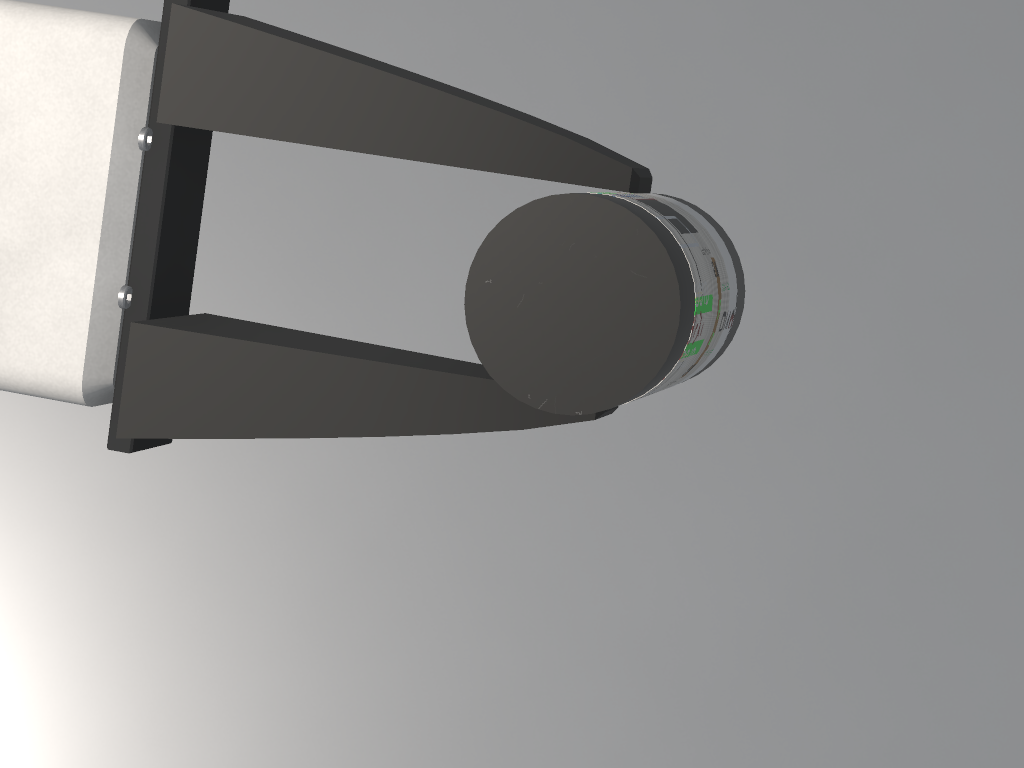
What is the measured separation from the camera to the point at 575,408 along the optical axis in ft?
1.631

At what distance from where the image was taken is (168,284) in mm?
569

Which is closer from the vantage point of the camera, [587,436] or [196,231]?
[196,231]

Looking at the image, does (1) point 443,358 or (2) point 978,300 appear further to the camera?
(2) point 978,300

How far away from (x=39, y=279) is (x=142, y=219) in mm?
26

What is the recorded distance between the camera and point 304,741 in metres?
0.695

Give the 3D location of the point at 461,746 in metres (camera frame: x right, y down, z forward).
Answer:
(-0.013, 0.096, 0.694)

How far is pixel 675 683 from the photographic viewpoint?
698 millimetres

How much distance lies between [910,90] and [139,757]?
285 mm

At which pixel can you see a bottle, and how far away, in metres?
(602, 299), 0.494 metres

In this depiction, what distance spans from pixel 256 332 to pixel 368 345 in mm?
25

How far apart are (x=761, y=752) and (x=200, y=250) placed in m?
0.209

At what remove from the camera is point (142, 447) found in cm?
57.0

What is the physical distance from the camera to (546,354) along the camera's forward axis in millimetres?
498

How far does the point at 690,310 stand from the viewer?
1.643 feet

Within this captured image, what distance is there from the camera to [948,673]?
698 millimetres

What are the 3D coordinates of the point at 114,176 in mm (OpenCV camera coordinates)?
(-84, -44, 556)

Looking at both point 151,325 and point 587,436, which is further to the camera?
point 587,436
